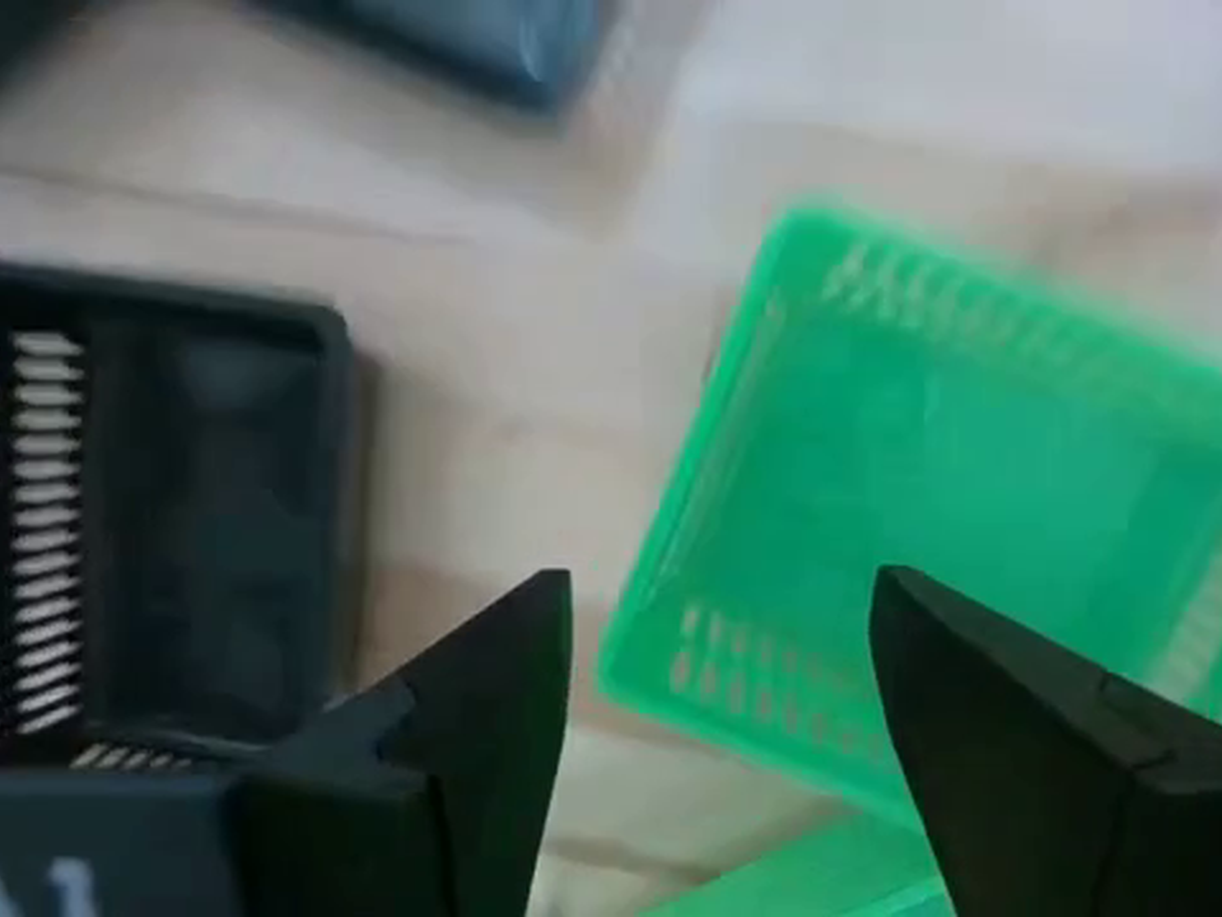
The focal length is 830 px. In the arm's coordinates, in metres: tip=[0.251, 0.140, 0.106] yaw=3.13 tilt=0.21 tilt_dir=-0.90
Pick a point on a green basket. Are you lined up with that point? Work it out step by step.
Green basket: pixel (996, 561)
Where the gripper would land: (741, 442)
Error right in the picture ≈ 0.072 m
Error up in the picture ≈ -0.033 m
Picture right, in the arm's axes = (cos(yaw), sin(yaw)) = (cos(3.13), sin(3.13)) = (-1.000, 0.012)
Picture up, in the arm's axes = (-sin(yaw), cos(yaw)) = (-0.012, -1.000)
Move = error right · picture right + error up · picture up = 0.072 · (-1.000, 0.012) + (-0.033) · (-0.012, -1.000) = (-0.072, 0.034) m
Goal = tip + move = (0.251, 0.140) + (-0.072, 0.034) = (0.179, 0.174) m
Length of the move = √((-0.072)² + 0.034²) = 0.080 m
Lined up (within 0.02 m)? 0.080 ≥ 0.02, so no
